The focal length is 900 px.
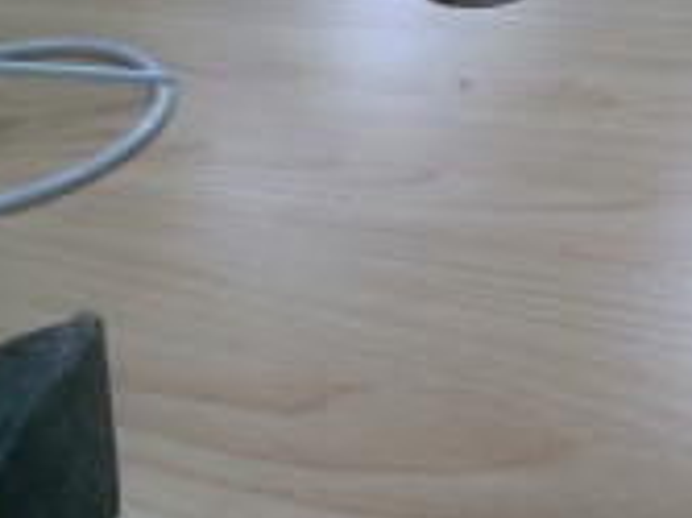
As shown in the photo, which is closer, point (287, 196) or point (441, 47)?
point (287, 196)

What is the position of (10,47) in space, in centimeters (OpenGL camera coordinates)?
(-14.3, 9.0, -39.7)

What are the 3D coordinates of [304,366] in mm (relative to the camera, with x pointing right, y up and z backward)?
(-10, -27, -220)

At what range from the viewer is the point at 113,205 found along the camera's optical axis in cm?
29.1

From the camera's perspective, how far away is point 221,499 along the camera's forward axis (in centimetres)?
18.8

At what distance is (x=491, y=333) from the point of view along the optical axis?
22.2 centimetres

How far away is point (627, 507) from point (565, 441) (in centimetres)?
2.1

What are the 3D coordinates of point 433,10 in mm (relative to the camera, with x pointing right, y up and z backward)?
(38, 108, -400)

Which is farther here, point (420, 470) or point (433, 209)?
point (433, 209)

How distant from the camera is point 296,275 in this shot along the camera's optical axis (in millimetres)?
251

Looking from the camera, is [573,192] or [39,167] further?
[39,167]

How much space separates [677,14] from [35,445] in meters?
0.354

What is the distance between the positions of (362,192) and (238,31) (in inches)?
5.90

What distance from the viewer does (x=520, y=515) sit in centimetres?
17.7

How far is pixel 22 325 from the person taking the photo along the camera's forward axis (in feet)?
0.802

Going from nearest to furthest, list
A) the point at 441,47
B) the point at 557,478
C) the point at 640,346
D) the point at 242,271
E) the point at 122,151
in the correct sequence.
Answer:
the point at 557,478 < the point at 640,346 < the point at 242,271 < the point at 122,151 < the point at 441,47

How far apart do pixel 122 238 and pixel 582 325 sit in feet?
0.452

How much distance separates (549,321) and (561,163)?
0.254 feet

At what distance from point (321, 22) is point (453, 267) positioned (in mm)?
190

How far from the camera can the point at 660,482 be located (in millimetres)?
180

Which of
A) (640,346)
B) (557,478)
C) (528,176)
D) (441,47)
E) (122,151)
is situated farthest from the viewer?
(441,47)

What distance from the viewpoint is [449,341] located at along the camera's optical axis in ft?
0.728

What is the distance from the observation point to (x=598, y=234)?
25.3 centimetres
